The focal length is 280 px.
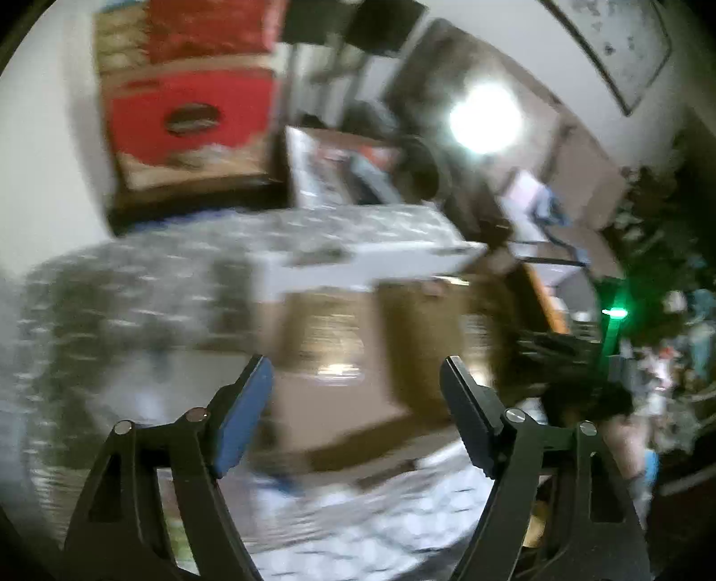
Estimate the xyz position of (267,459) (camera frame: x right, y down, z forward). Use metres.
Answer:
(-0.072, 0.136, 0.183)

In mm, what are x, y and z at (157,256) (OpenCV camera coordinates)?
(-205, -34, 228)

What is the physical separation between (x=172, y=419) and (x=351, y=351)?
0.546 ft

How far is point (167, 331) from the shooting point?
0.665 feet

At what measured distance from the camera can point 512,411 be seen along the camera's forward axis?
0.236ft

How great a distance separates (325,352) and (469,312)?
0.438 ft

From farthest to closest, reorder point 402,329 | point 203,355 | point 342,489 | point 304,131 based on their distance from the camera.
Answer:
point 304,131 → point 402,329 → point 203,355 → point 342,489

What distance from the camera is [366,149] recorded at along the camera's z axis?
2.325ft

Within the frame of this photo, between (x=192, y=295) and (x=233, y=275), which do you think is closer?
(x=192, y=295)

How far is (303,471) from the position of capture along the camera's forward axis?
18.6 centimetres

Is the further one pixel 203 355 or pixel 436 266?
pixel 436 266

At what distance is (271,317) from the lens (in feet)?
0.79

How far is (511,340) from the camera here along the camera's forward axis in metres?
0.25

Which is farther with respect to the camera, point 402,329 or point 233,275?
point 402,329

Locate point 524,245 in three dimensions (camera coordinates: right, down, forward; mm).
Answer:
(558, -148, 802)

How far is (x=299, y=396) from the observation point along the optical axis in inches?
8.54

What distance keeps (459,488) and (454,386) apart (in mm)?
211

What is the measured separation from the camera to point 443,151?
629mm

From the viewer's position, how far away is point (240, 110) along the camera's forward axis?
413 millimetres

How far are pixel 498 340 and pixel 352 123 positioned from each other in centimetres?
104.4

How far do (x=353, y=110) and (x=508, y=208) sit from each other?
70.2 centimetres

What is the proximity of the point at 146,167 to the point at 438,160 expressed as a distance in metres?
0.69

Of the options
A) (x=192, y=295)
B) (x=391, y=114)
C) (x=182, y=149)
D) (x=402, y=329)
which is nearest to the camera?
(x=192, y=295)
